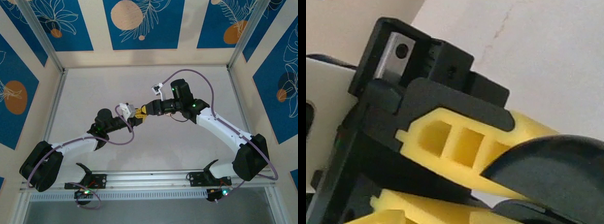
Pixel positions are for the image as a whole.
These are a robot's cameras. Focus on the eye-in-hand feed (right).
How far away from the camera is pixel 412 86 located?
0.133m

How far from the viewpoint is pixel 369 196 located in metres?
0.135

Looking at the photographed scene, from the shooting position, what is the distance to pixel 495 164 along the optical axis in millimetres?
96

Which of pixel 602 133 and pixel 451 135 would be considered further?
pixel 602 133

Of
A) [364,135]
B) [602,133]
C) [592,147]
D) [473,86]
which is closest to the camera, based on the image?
[592,147]

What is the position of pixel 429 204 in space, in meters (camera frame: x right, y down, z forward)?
(-0.008, 0.030, 0.133)

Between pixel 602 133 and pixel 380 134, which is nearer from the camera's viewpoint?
pixel 380 134

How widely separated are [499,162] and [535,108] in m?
0.327

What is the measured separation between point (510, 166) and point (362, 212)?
0.214 feet

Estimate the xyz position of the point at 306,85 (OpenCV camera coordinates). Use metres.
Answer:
(-0.054, -0.010, 0.143)

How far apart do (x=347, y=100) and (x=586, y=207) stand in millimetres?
105

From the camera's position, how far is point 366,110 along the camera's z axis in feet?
0.466

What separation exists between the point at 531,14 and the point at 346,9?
1.156 feet

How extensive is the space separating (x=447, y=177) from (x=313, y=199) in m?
0.060

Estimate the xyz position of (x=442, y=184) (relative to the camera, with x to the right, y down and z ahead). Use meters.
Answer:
(-0.005, 0.029, 0.165)

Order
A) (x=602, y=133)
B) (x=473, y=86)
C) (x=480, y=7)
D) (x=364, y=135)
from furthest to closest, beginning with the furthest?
1. (x=480, y=7)
2. (x=602, y=133)
3. (x=473, y=86)
4. (x=364, y=135)

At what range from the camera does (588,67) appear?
38.0cm

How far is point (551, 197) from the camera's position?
8.4 centimetres

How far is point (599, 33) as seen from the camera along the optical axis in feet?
1.248

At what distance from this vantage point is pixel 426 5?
2.088ft

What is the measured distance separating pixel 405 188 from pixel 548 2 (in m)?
0.342

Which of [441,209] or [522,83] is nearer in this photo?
[441,209]

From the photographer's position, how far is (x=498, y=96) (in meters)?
0.185
